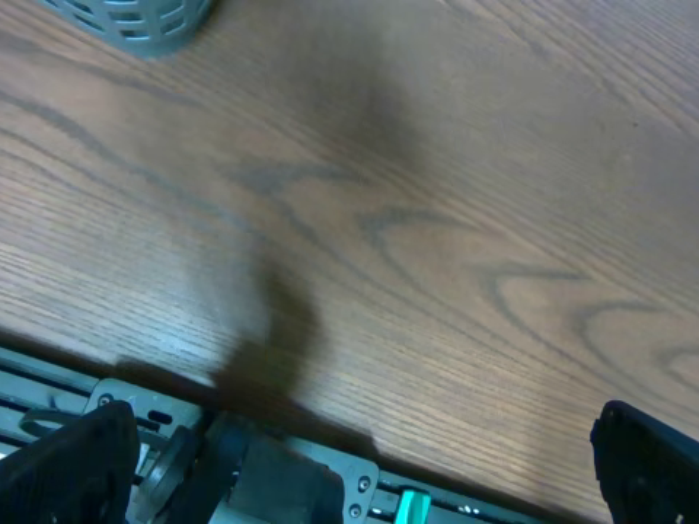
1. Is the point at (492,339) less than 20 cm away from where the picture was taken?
no
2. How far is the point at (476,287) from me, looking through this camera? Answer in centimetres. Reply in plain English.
The z-distance from the camera to the point at (476,287) is 39.4 cm.
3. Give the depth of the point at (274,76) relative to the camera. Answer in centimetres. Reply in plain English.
The camera depth at the point at (274,76) is 37.4 cm.
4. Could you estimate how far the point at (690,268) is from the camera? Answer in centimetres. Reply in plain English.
The camera depth at the point at (690,268) is 44.2 cm.
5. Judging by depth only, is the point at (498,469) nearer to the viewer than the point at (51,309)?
no
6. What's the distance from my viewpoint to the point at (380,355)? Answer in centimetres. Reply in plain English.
The distance from the camera to the point at (380,355) is 37.1 cm.
